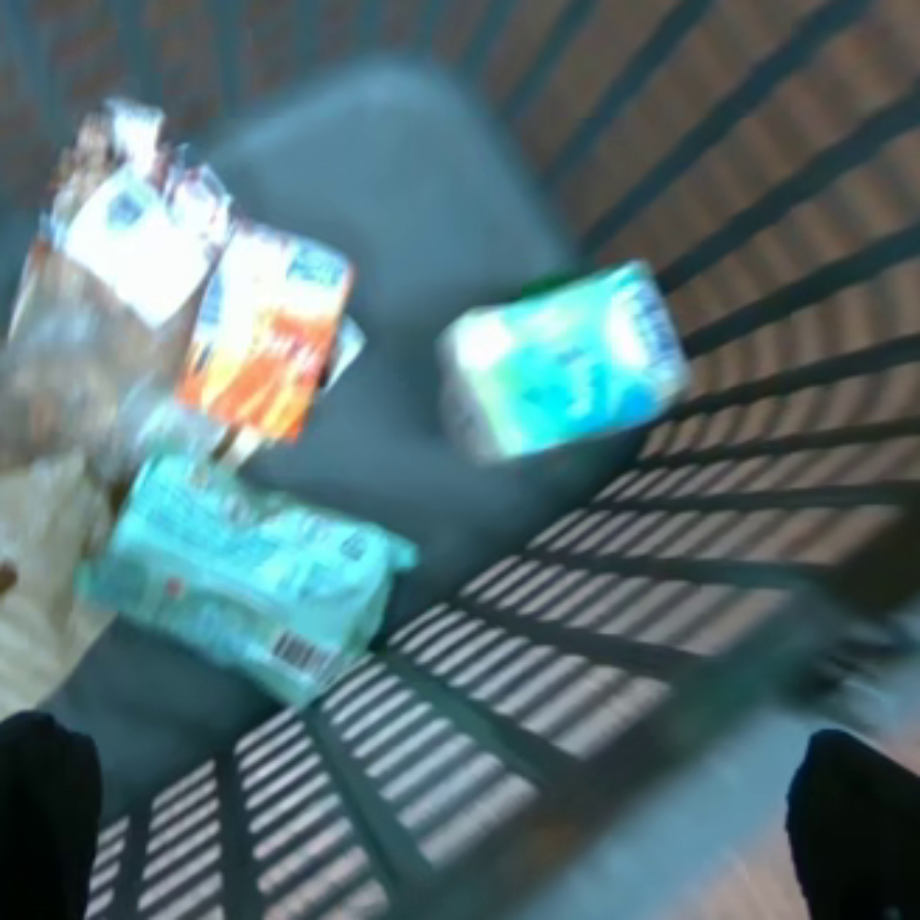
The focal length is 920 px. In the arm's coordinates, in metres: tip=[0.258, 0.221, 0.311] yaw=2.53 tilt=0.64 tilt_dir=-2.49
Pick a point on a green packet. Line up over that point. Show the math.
Green packet: pixel (242, 570)
Going straight down, the gripper lands at: (282, 634)
Gap right in the image ≈ -0.015 m
Gap up in the image ≈ 0.023 m
Image right, in the arm's axes = (cos(yaw), sin(yaw)) = (cos(2.53), sin(2.53)) = (-0.819, 0.574)
Image up, in the arm's axes = (-sin(yaw), cos(yaw)) = (-0.574, -0.819)
Move = gap right × image right + gap up × image up = -0.015 × (-0.819, 0.574) + 0.023 × (-0.574, -0.819) = (-0.001, -0.027) m
New position = tip + move = (0.258, 0.221) + (-0.001, -0.027) = (0.257, 0.194) m
Length of the move = √((-0.001)² + (-0.027)²) = 0.027 m
Already lined up (within 0.02 m)? 0.027 ≥ 0.02, so no
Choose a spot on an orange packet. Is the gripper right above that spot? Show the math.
Orange packet: pixel (279, 287)
Going straight down, the gripper lands at: (282, 634)
Gap right in the image ≈ -0.006 m
Gap up in the image ≈ 0.128 m
Image right, in the arm's axes = (cos(yaw), sin(yaw)) = (cos(2.53), sin(2.53)) = (-0.819, 0.574)
Image up, in the arm's axes = (-sin(yaw), cos(yaw)) = (-0.574, -0.819)
Move = gap right × image right + gap up × image up = -0.006 × (-0.819, 0.574) + 0.128 × (-0.574, -0.819) = (-0.069, -0.108) m
New position = tip + move = (0.258, 0.221) + (-0.069, -0.108) = (0.189, 0.113) m
Length of the move = √((-0.069)² + (-0.108)²) = 0.128 m
Lined up (within 0.02 m)? 0.128 ≥ 0.02, so no
